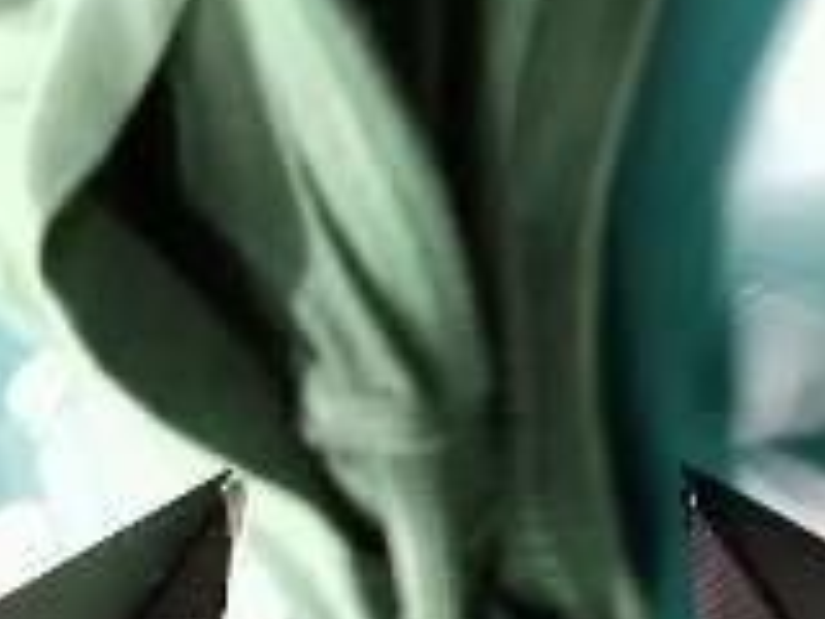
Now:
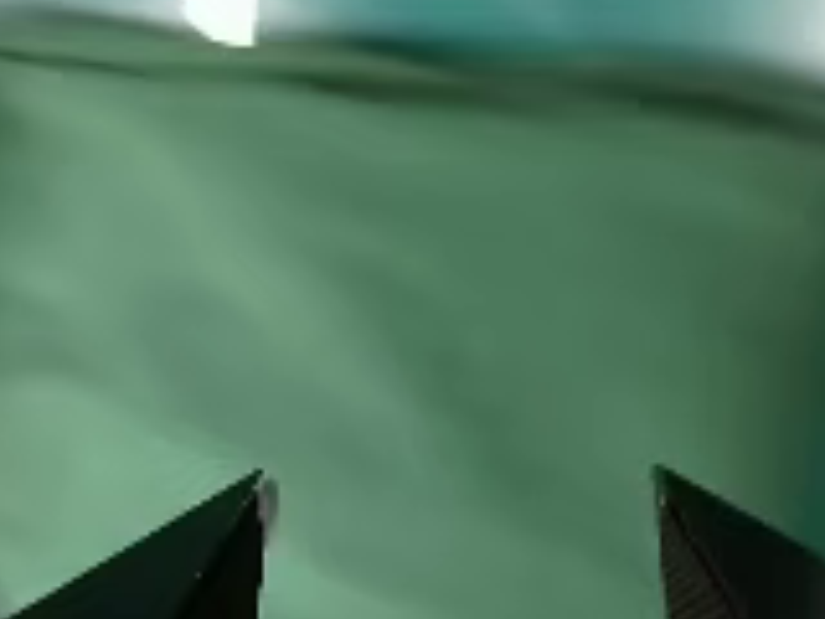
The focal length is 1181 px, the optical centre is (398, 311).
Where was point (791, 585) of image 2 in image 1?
on the gripper
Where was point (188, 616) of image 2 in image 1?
on the gripper
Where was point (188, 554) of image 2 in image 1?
on the gripper
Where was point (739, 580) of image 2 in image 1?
on the gripper
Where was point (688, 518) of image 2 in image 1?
on the gripper
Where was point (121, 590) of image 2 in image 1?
on the gripper
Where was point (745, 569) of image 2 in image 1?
on the gripper
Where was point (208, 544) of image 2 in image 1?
on the gripper
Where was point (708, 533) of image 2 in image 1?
on the gripper
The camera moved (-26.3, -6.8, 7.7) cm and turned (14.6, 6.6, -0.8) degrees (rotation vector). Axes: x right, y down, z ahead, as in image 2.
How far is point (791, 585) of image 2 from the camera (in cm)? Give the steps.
In image 1: it moves with the camera, so can't triangulate
Depth ~ 12.1 cm
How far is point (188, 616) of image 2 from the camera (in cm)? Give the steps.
In image 1: it moves with the camera, so can't triangulate
Depth ~ 12.9 cm
